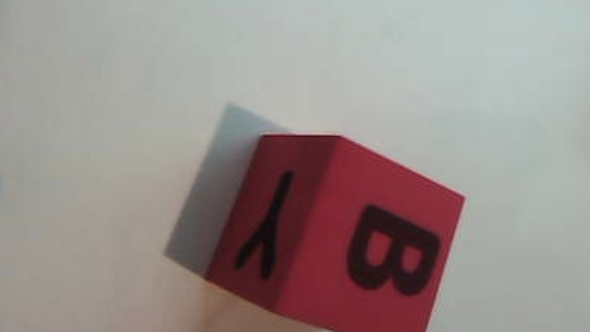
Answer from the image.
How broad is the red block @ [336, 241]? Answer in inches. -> 2.6
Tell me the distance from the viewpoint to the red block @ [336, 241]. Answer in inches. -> 7.4
